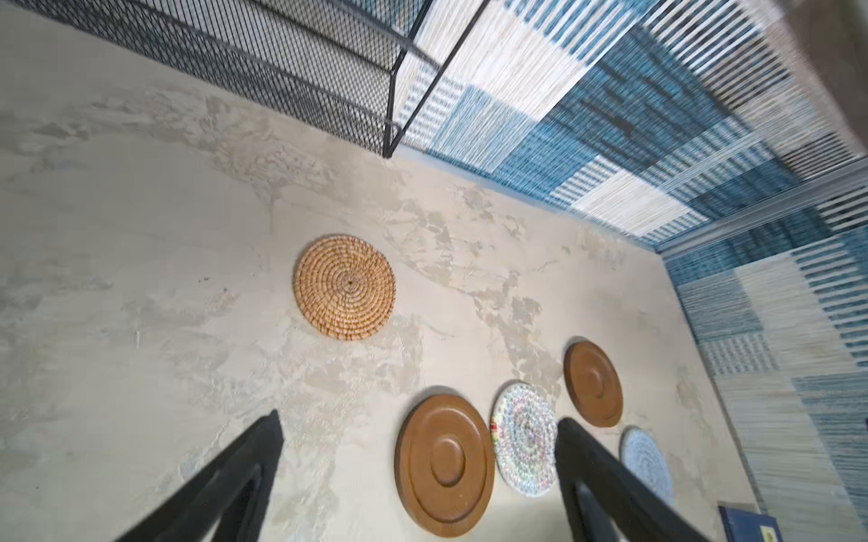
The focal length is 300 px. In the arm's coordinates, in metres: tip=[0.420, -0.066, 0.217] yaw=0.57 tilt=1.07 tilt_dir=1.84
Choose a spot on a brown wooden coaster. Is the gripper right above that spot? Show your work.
Brown wooden coaster: at (444, 452)
Spot straight below the gripper: (307, 444)
Error right in the picture ≈ 0.127 m
Error up in the picture ≈ -0.007 m
Picture right, in the arm's axes = (cos(yaw), sin(yaw)) = (cos(0.57), sin(0.57)) = (0.842, 0.540)
Picture up, in the arm's axes = (-sin(yaw), cos(yaw)) = (-0.540, 0.842)
Move = error right × picture right + error up × picture up = 0.127 × (0.842, 0.540) + (-0.007) × (-0.540, 0.842) = (0.111, 0.063) m
Goal = tip + move = (0.420, -0.066) + (0.111, 0.063) = (0.531, -0.003) m
Length of the move = √(0.111² + 0.063²) = 0.128 m
Lined up (within 0.02 m)? 0.128 ≥ 0.02, so no
